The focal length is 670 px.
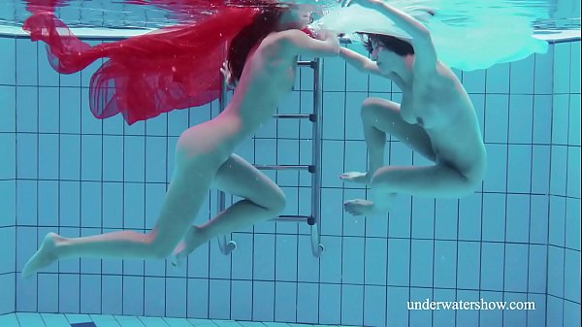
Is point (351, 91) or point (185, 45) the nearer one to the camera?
point (185, 45)

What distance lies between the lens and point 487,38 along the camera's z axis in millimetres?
4445

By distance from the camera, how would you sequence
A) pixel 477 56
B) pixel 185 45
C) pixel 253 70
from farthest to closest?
pixel 477 56, pixel 185 45, pixel 253 70

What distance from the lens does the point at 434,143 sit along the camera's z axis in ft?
11.1

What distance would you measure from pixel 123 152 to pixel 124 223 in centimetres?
64

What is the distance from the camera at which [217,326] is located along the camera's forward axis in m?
6.00

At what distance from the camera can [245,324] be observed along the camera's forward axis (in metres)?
6.07

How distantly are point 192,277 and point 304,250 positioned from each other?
106 centimetres

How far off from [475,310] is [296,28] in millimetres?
3616

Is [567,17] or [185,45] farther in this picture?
[567,17]

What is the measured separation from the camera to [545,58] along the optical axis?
579 centimetres

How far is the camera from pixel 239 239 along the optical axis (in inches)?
237

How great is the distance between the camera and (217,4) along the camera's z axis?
4262 millimetres

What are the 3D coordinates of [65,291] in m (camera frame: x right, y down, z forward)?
(-2.09, 1.19, 6.22)

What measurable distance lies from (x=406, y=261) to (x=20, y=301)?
11.7 ft

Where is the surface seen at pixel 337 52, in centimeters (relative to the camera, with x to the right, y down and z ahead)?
(22, -53, 320)

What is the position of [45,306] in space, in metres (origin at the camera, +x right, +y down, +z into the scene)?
(-2.29, 1.33, 6.23)

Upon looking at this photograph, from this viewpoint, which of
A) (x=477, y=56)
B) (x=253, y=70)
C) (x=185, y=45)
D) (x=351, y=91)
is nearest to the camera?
(x=253, y=70)

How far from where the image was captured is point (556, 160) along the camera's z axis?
18.9 ft

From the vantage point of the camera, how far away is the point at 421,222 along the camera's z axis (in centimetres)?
596

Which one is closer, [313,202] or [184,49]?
[184,49]

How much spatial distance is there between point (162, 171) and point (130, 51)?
2.53 metres

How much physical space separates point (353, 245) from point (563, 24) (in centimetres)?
251
